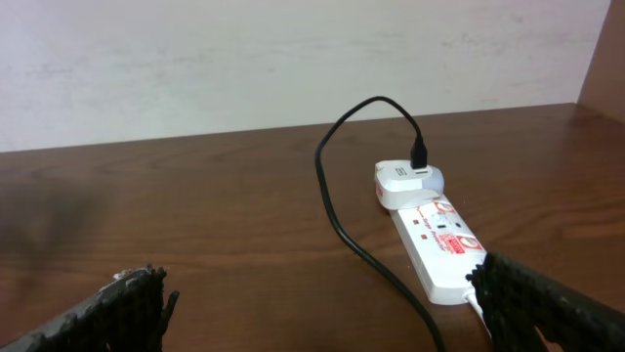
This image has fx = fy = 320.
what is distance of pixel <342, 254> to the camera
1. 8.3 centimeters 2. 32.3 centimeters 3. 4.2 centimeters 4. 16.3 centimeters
2

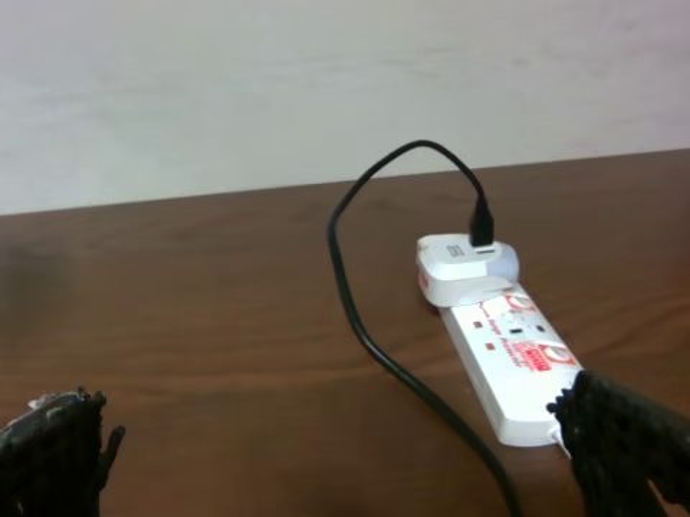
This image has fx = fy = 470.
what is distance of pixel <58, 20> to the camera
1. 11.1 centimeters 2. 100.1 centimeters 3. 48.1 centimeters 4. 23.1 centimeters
3

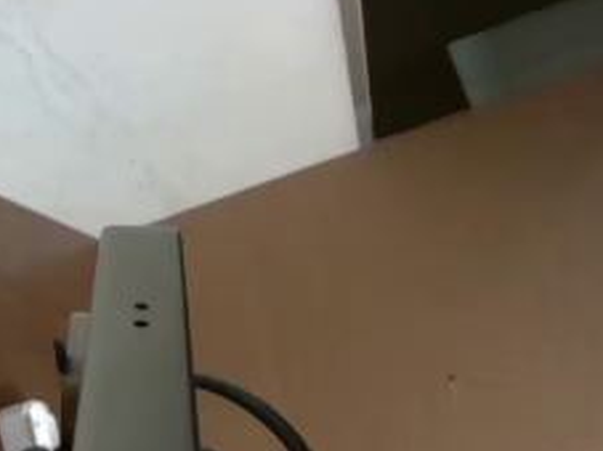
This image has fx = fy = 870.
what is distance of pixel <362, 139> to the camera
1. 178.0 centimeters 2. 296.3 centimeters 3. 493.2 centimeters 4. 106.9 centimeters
4

